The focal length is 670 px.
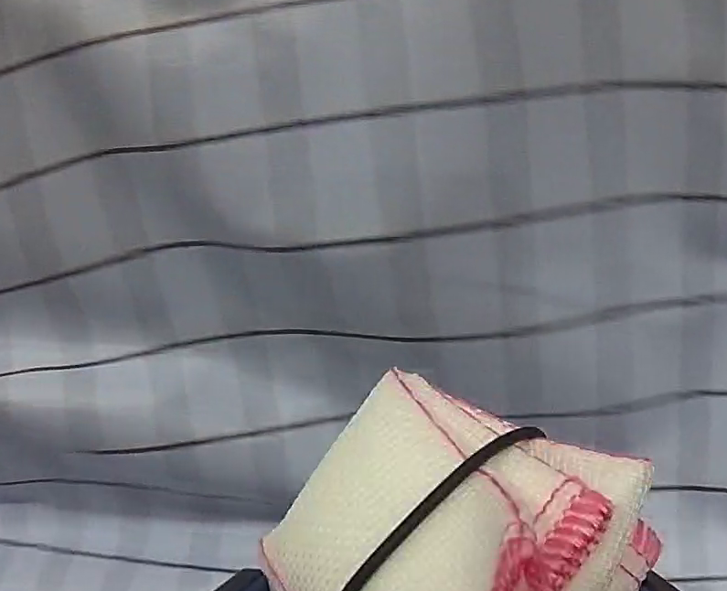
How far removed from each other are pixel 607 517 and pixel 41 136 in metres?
0.204

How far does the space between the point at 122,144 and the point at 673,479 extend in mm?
238

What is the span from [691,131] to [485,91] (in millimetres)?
65

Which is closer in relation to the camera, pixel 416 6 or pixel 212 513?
pixel 416 6

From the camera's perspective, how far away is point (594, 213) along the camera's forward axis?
20.6 cm

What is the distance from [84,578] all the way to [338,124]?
0.707ft

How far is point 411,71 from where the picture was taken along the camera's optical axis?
0.637 ft

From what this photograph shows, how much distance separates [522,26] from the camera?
0.606 feet

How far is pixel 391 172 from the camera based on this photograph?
206mm

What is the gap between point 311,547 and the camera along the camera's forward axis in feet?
0.402

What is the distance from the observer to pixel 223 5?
194 mm

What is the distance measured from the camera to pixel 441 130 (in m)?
0.200

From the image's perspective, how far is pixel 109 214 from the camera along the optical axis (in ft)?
0.727

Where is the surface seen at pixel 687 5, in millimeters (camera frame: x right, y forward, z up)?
(91, 174, 90)

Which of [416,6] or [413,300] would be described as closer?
[416,6]

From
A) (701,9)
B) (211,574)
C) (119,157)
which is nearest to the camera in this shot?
(701,9)

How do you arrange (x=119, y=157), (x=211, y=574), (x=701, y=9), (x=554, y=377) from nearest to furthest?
(x=701, y=9), (x=119, y=157), (x=554, y=377), (x=211, y=574)

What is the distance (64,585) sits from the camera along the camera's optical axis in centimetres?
26.1

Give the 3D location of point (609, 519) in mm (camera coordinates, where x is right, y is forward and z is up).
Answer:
(40, 102, -36)

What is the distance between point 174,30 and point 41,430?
150 millimetres

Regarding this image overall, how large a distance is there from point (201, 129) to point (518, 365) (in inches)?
5.23

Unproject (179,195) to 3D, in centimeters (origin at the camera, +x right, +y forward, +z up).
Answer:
(-6.0, 21.7, 3.4)

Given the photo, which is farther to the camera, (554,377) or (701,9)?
(554,377)
